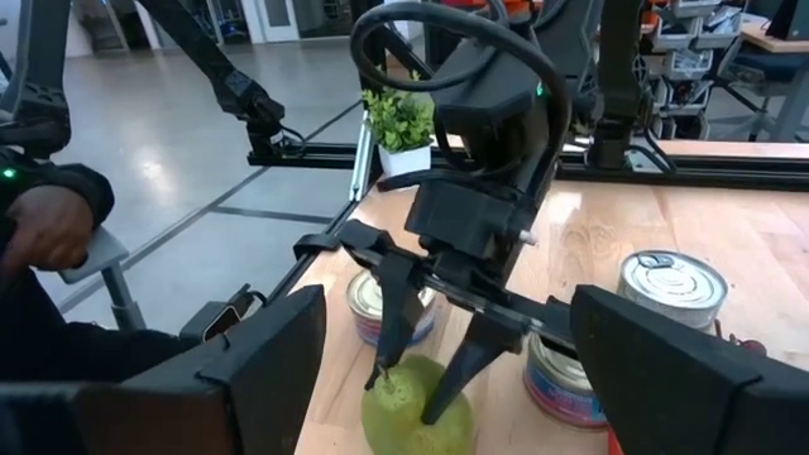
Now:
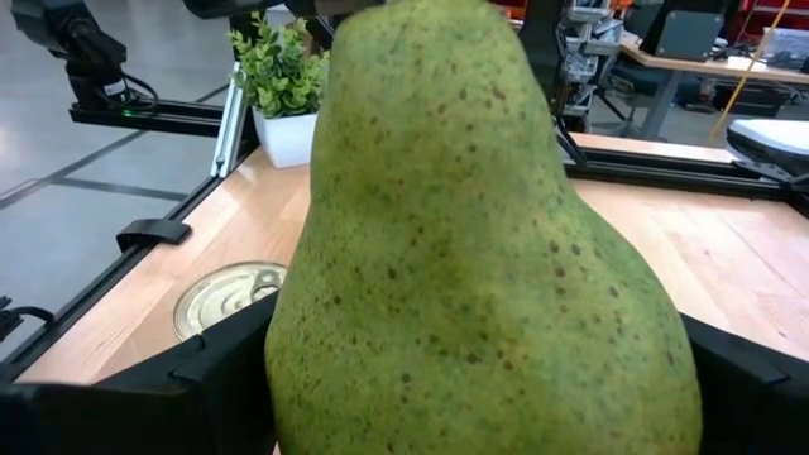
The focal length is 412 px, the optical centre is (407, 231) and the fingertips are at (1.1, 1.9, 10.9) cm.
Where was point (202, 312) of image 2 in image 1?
[364, 295]
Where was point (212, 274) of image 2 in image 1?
[363, 272]
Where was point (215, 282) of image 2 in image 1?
[366, 277]
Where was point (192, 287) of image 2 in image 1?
[355, 278]
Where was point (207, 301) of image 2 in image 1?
[366, 287]
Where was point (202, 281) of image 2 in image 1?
[361, 274]
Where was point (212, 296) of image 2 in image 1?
[367, 285]
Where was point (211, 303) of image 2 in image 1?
[368, 290]
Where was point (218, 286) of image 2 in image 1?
[368, 279]
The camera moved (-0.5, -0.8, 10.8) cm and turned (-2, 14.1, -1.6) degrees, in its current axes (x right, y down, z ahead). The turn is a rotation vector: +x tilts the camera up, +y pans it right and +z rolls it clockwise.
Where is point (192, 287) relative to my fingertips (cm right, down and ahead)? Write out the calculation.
In image 1: (355, 278)
Lens distortion: small
Without the rotation = (355, 278) rotated by (2, -14.1, 1.6) degrees = (246, 263)
Disparity in x = 246 - 192 = 54 px
Pixels from centre = 246 - 407 = -161 px
Depth = (focal length * move right - pixels from centre * move ahead) / disparity = (412 * (-0.5) - (-161) * 10.8) / 54 = (-206 - (-1738.8)) / 54 = 1532.8 / 54 = 28.4 cm
Right of the camera = (x - centre x) * depth / focal length = (192 - 407) * 28.4 / 412 = -14.8 cm
Down from the camera = (y - centre y) * depth / focal length = (287 - 231) * 28.4 / 412 = 3.9 cm
Offset = (right, down, depth) - fingertips = (-14.8, 3.9, 28.4) - (1.1, 1.9, 10.9) = (-15.9, 2.0, 17.5) cm
Between the fingers? no
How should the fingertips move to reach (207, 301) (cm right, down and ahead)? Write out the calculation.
In image 1: (366, 287)
Lens distortion: small
Without the rotation = (366, 287) rotated by (2, -14.1, 1.6) degrees = (258, 272)
Disparity in x = 258 - 207 = 51 px
Pixels from centre = 258 - 407 = -149 px
Depth = (focal length * move right - pixels from centre * move ahead) / disparity = (412 * (-0.5) - (-149) * 10.8) / 51 = (-206 - (-1609.2)) / 51 = 1403.2 / 51 = 27.5 cm
Right of the camera = (x - centre x) * depth / focal length = (207 - 407) * 27.5 / 412 = -13.3 cm
Down from the camera = (y - centre y) * depth / focal length = (301 - 231) * 27.5 / 412 = 4.7 cm
Offset = (right, down, depth) - fingertips = (-13.3, 4.7, 27.5) - (1.1, 1.9, 10.9) = (-14.4, 2.8, 16.6) cm
Between the fingers? no
